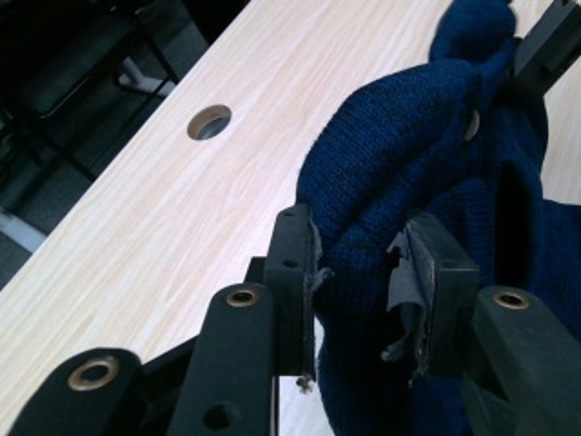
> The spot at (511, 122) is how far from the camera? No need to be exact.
15 cm
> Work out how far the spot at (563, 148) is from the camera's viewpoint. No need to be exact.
27 cm
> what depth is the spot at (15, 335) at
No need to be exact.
34 cm
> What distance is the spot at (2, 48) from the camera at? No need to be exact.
108 cm
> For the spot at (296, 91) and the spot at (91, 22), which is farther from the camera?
the spot at (91, 22)
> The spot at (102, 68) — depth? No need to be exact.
111 cm
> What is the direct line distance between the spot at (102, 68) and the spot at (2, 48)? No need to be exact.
24 cm
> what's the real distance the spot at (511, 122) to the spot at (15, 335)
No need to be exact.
39 cm
